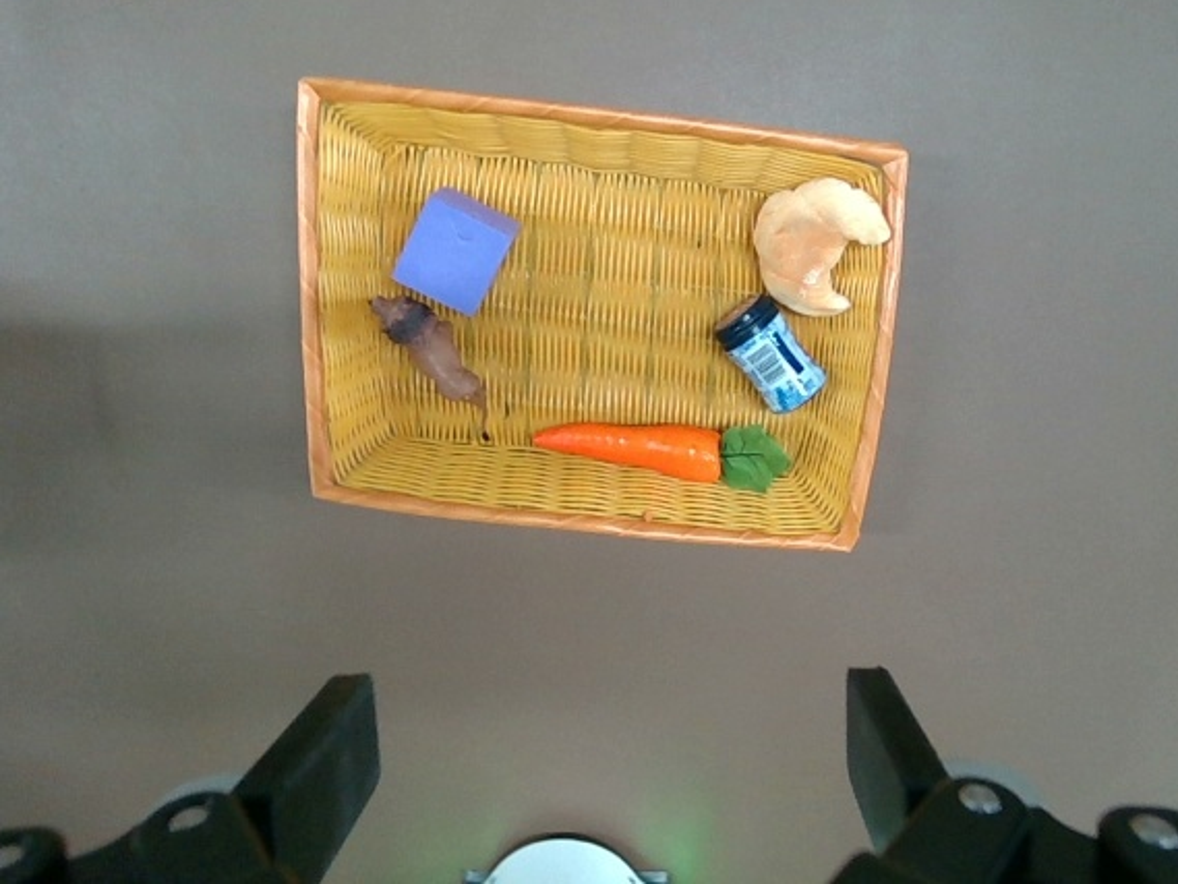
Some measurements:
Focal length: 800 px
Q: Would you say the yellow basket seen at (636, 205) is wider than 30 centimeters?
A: yes
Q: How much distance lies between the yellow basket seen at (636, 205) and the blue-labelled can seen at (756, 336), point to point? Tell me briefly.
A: It comes to 12.9 centimeters.
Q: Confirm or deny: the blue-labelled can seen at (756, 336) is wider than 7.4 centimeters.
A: no
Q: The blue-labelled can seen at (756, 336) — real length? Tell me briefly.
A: About 8.2 centimeters.
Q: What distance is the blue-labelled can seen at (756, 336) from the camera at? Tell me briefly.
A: The camera is 56.1 centimeters from the blue-labelled can seen at (756, 336).
